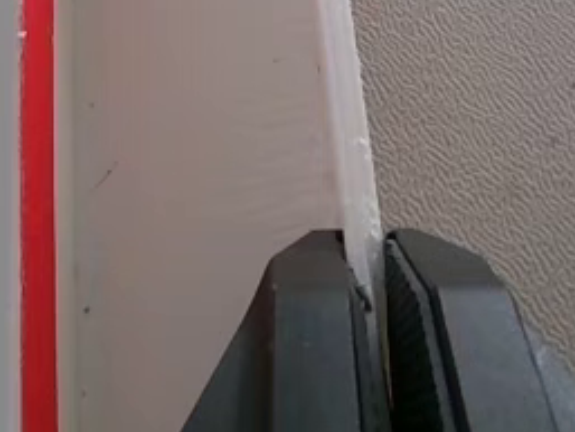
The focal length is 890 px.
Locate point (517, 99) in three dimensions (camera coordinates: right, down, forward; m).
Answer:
(0.034, -0.017, 0.130)

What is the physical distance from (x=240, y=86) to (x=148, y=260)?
0.030 metres

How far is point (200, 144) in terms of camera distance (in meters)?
0.125

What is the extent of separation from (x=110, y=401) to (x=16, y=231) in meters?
0.026

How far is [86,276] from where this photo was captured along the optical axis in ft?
0.379

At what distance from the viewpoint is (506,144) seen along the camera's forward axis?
12.7 centimetres

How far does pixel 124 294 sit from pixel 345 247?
30mm

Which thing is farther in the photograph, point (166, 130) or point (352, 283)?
point (166, 130)

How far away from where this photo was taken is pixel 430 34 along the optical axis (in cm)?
13.4

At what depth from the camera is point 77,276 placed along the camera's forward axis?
0.378 ft

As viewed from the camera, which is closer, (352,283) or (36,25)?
(352,283)

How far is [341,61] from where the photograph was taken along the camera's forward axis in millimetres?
124

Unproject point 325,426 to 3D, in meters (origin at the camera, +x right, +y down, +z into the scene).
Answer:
(0.003, 0.015, 0.065)

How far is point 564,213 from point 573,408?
59 millimetres

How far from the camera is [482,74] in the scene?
0.431 ft

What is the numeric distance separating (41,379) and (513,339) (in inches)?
2.41

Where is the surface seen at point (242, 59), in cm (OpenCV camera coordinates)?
(-0.7, -2.3, 13.1)

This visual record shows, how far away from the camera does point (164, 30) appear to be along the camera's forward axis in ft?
0.430

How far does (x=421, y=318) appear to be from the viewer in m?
0.076

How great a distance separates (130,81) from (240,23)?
0.063 feet

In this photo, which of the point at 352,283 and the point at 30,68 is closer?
the point at 352,283
